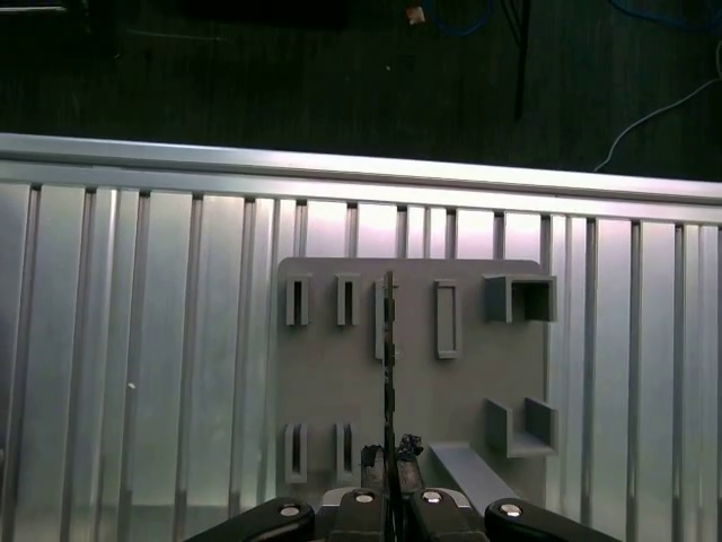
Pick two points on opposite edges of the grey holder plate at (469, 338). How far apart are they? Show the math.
True size ≈ 20.6 cm
Opposite edges: (279, 380), (544, 381)
Size in the image = √((544 - 279)² + (381 - 380)²) = 265 px
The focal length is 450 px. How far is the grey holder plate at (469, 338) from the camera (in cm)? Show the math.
Depth = focal length × true size / size in the image = 450 × 20.6 / 265 = 35.0 cm
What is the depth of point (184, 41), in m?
1.16
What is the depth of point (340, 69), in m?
1.18
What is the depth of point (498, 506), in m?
0.11
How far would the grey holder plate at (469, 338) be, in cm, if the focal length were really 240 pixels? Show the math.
Depth = focal length × true size / size in the image = 240 × 20.6 / 265 = 18.7 cm
